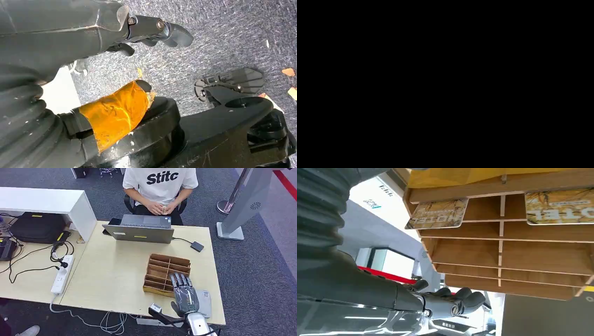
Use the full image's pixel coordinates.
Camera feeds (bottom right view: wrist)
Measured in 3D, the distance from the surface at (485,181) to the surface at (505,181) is 1.6 cm.
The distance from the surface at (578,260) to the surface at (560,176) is 10.9 cm.
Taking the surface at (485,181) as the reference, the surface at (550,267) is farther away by 4.8 cm.
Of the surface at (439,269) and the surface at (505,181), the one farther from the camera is the surface at (439,269).
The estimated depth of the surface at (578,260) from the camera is 16.3 cm.
